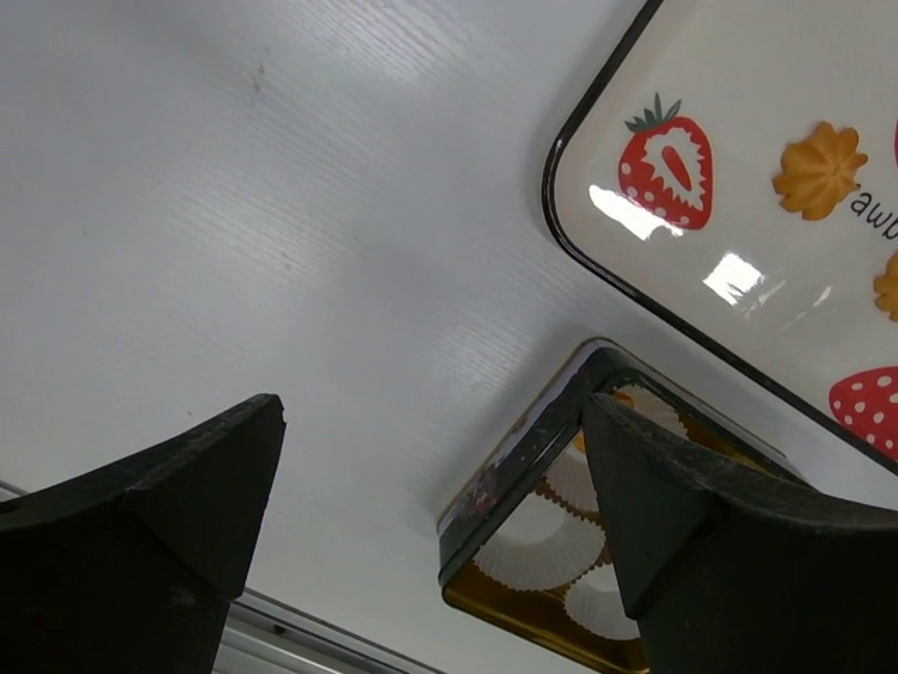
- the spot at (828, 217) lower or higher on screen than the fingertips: higher
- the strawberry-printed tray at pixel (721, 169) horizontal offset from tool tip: right by 0.141 meters
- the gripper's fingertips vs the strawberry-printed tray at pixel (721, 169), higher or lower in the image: lower
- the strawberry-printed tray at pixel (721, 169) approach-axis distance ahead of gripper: 0.158 meters
